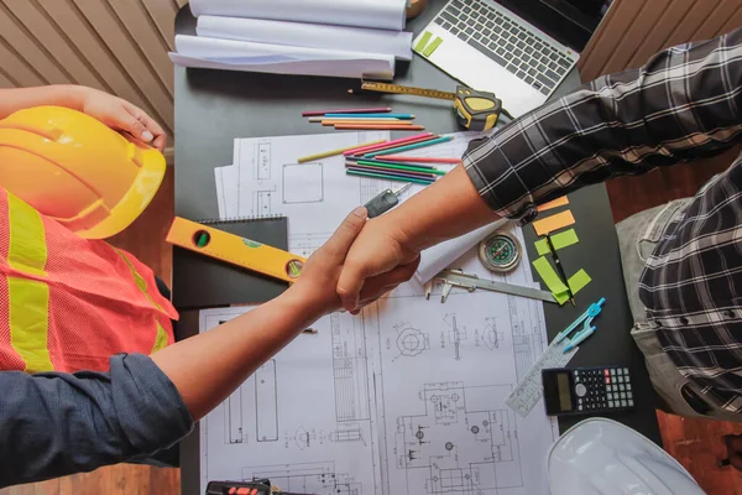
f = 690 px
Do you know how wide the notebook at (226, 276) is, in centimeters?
16.5 cm
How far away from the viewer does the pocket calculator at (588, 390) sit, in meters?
1.172 m
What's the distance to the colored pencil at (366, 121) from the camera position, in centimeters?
128.5 cm
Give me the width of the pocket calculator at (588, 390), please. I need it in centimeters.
7.8 cm
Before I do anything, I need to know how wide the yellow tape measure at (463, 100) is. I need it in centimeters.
6.8 cm
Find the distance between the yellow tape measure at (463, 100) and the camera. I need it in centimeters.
125.8 cm
